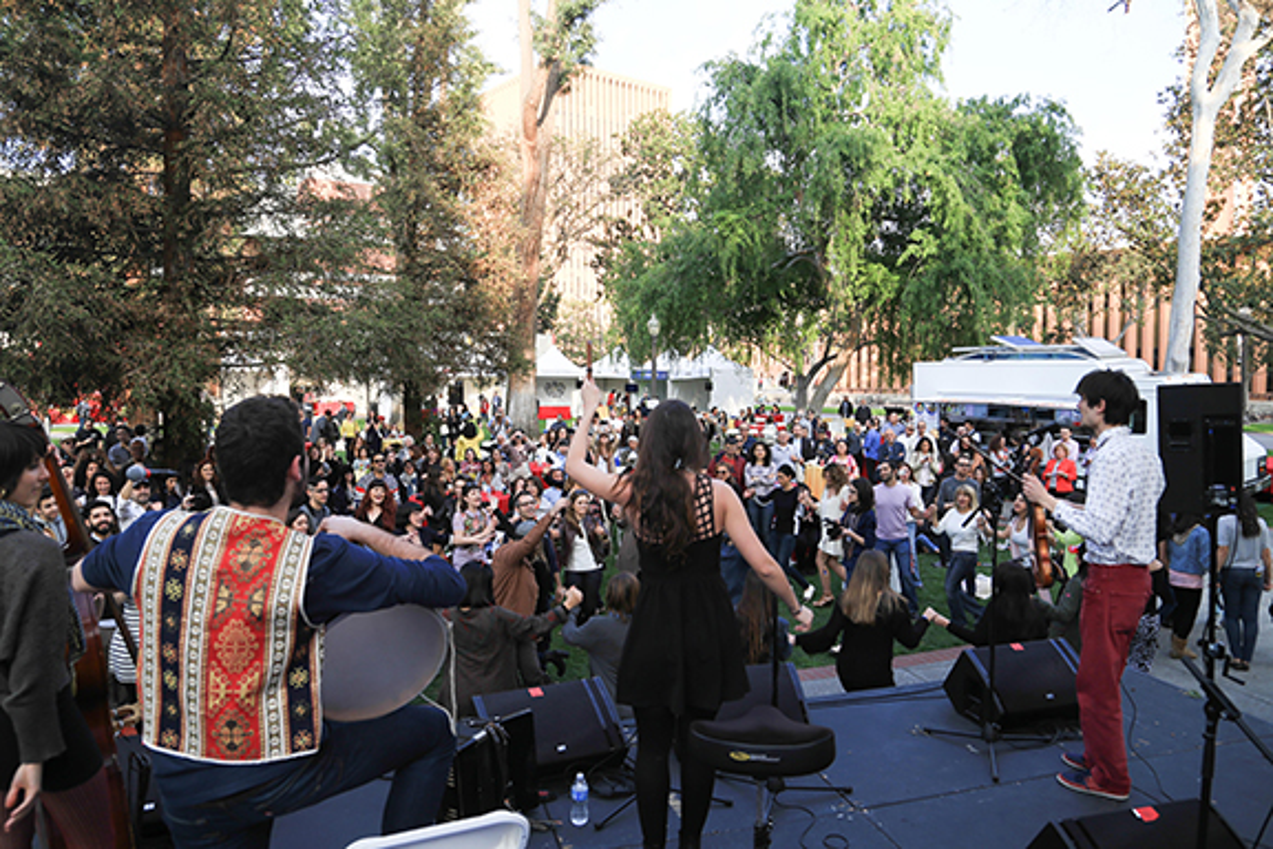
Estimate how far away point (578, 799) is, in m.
4.000
